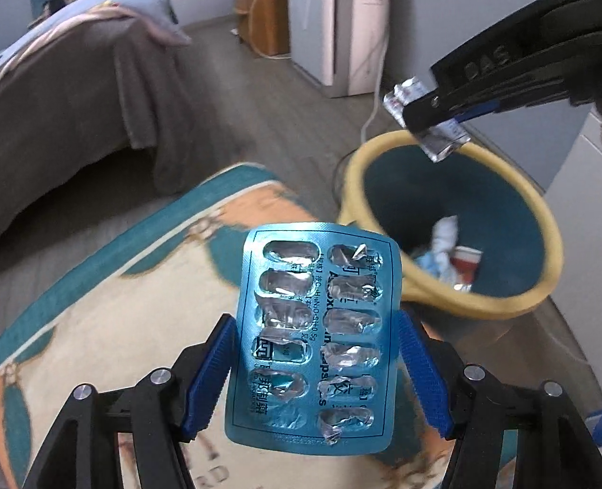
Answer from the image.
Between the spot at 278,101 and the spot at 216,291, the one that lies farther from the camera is the spot at 278,101.
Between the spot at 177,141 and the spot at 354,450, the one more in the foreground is the spot at 354,450.
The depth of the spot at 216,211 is 0.308 m.
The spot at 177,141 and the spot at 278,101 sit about 0.445 m from each other.
